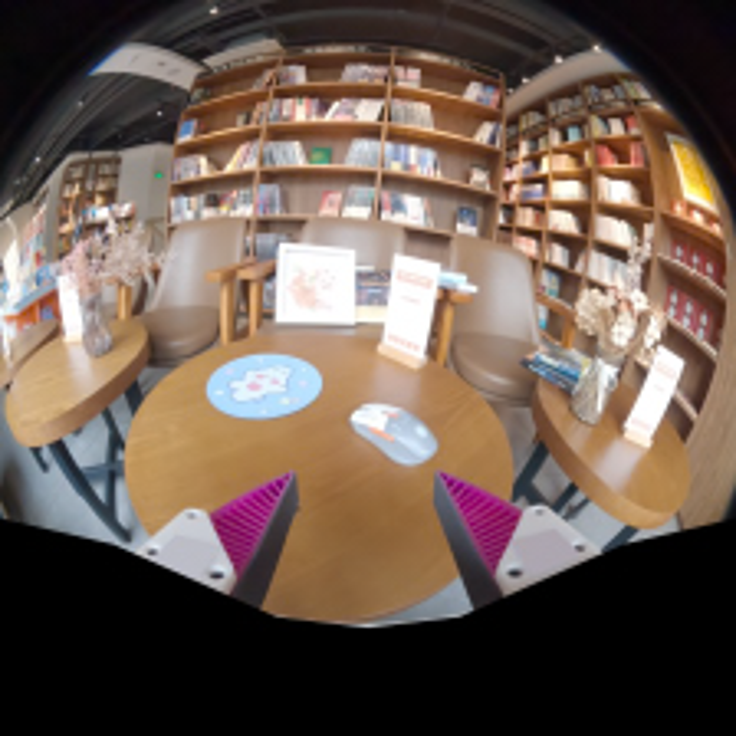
- Give me the width of the mouse at column 395, row 432, please. Use a full sentence.
- The physical width of the mouse at column 395, row 432 comes out to 5.6 centimeters.
- Say the depth of the mousepad at column 254, row 386. Use a full sentence.
- The mousepad at column 254, row 386 has a depth from the camera of 46.1 centimeters.
- Say how far the mousepad at column 254, row 386 is from the mouse at column 395, row 432. Use a full sentence.
- The Euclidean distance from the mousepad at column 254, row 386 to the mouse at column 395, row 432 measures 25.5 centimeters.
